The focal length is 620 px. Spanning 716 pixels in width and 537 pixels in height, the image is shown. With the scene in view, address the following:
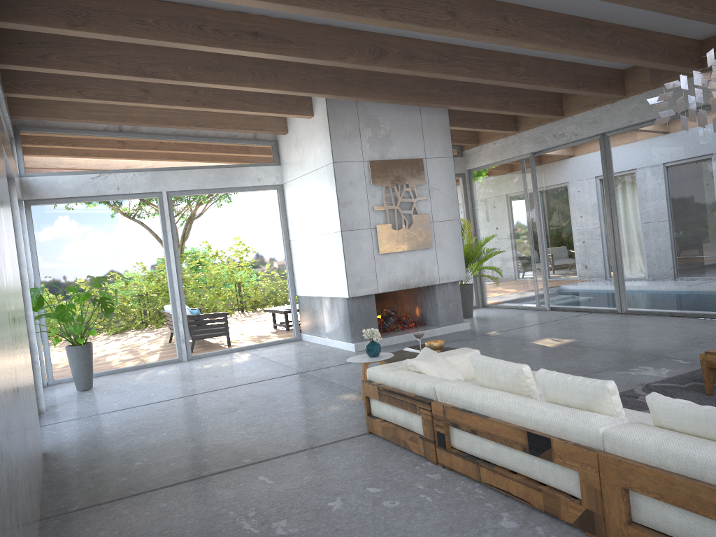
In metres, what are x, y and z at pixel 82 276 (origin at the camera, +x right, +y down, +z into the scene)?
(-4.08, 0.12, 9.20)

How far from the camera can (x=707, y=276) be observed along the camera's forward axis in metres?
8.14

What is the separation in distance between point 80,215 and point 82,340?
2.21 m

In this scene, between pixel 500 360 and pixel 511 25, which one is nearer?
pixel 500 360

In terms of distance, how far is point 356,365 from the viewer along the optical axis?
773 cm

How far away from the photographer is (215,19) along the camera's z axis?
6.18 m

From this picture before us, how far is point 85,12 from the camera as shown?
5.65 m

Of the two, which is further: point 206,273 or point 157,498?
point 206,273

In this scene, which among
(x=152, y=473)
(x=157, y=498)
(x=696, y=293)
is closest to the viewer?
(x=157, y=498)

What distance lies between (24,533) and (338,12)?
15.0 ft

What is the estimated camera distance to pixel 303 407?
5.91 m

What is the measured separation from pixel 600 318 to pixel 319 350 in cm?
419

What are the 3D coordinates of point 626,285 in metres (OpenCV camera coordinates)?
(4.03, 0.26, 9.30)

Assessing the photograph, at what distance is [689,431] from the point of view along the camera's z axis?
2.55 m

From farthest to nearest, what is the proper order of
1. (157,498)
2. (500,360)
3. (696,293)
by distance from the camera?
(696,293) > (157,498) > (500,360)

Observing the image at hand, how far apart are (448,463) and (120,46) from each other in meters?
5.74

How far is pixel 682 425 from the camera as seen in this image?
8.41 feet

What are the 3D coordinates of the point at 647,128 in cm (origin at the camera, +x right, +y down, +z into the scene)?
(405, -196, 868)

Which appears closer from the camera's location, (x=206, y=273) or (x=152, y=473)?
(x=152, y=473)

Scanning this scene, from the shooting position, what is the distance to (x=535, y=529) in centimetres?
298

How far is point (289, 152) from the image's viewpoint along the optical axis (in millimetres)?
10129

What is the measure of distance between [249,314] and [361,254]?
2.55m

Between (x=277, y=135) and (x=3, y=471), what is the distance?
8777 mm
